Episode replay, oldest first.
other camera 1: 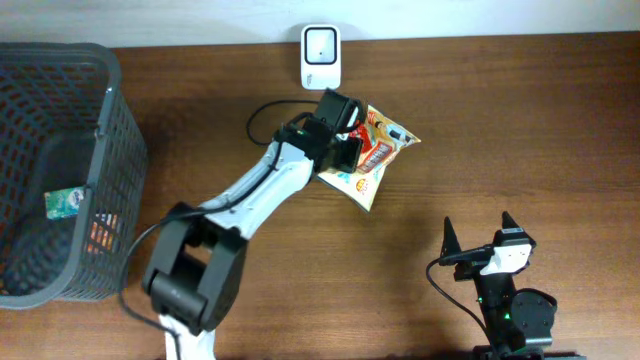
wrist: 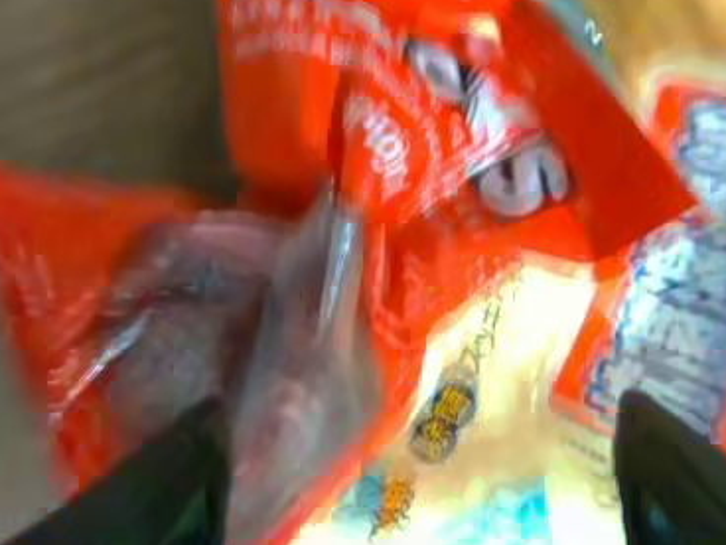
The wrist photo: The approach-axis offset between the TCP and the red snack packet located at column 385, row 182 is 4.6 centimeters.
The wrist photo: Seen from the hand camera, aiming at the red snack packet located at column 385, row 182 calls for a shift up.
